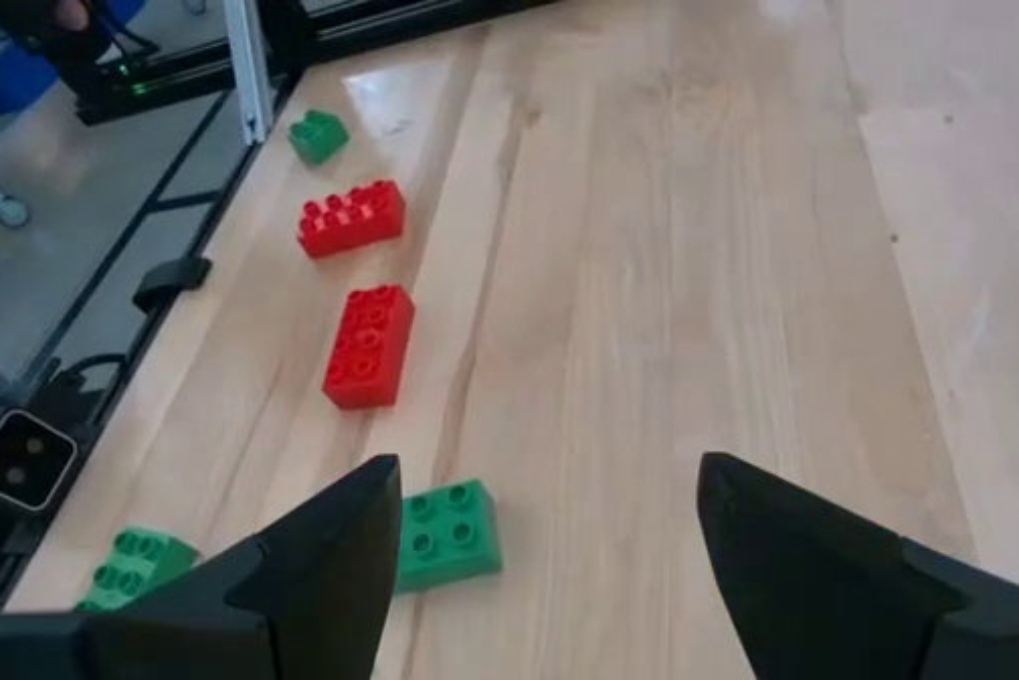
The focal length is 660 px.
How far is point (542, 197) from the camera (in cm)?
37.5
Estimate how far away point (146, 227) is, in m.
2.446
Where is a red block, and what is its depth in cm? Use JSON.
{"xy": [366, 363], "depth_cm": 31.4}
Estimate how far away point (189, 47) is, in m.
0.671
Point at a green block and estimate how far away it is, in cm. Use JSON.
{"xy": [447, 515], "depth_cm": 25.1}
